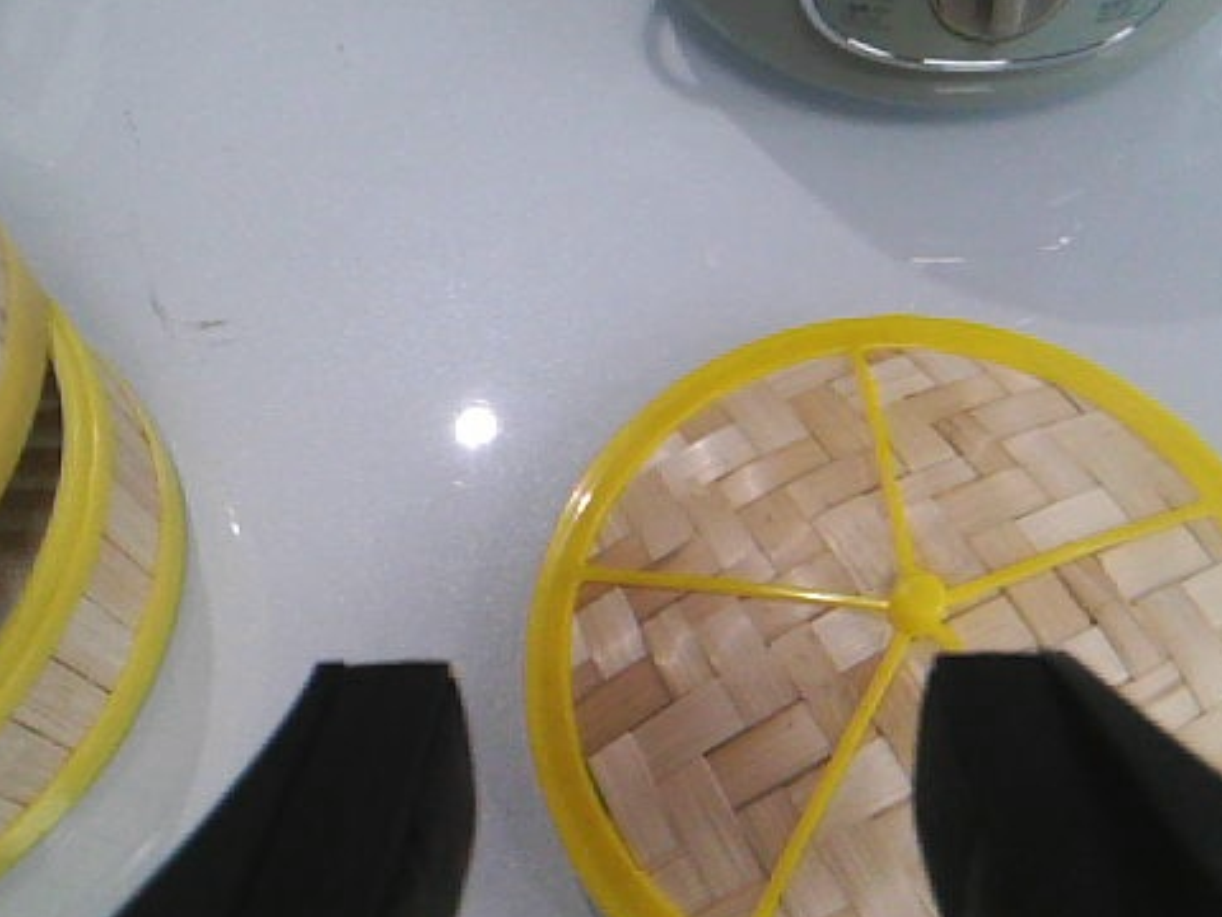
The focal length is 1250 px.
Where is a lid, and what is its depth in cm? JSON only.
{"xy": [859, 497], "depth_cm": 36.4}
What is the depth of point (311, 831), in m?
0.083
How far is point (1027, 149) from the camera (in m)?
0.470
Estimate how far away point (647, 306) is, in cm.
44.4
